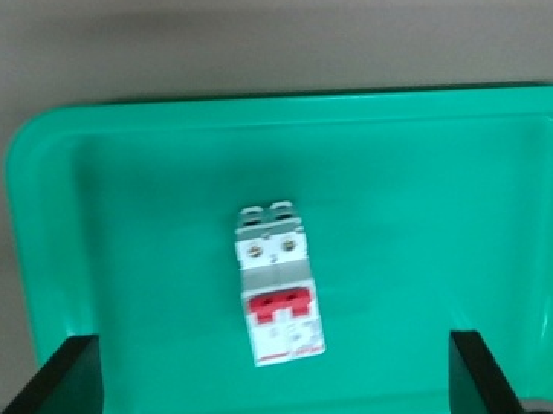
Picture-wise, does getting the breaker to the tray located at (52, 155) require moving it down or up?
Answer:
up
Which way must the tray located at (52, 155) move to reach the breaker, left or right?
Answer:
right
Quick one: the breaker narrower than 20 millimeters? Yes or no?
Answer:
no
